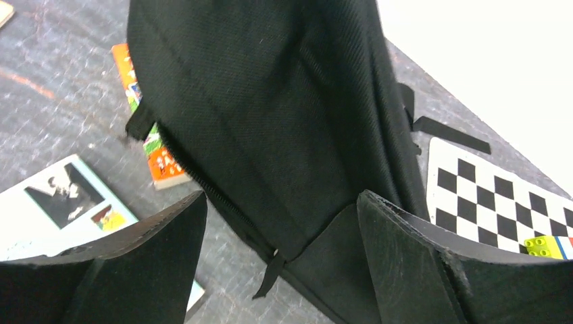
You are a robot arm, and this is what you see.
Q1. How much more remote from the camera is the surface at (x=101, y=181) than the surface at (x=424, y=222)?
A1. 218 mm

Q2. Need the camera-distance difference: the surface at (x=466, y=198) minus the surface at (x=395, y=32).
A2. -136 mm

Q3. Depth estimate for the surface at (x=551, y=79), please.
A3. 481 mm

